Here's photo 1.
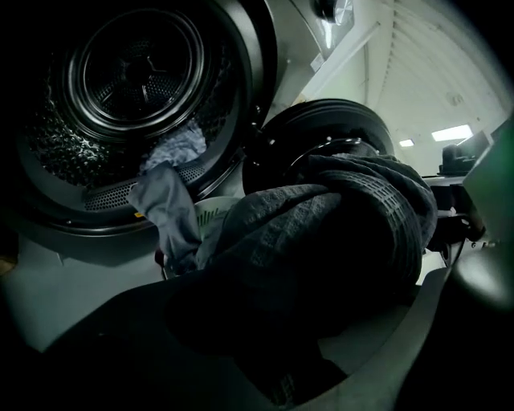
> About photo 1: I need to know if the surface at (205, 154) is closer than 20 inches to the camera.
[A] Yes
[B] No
A
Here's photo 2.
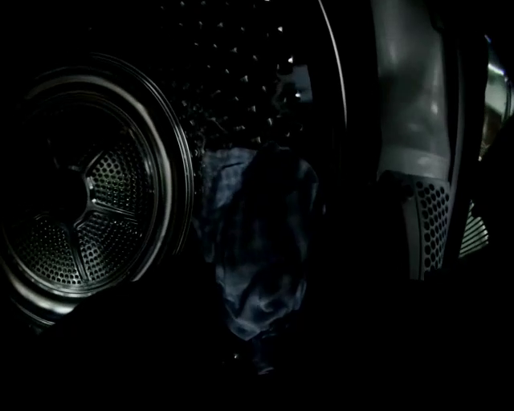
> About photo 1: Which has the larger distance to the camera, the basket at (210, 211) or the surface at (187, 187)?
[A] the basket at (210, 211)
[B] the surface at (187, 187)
A
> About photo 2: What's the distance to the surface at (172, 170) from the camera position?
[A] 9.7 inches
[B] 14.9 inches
A
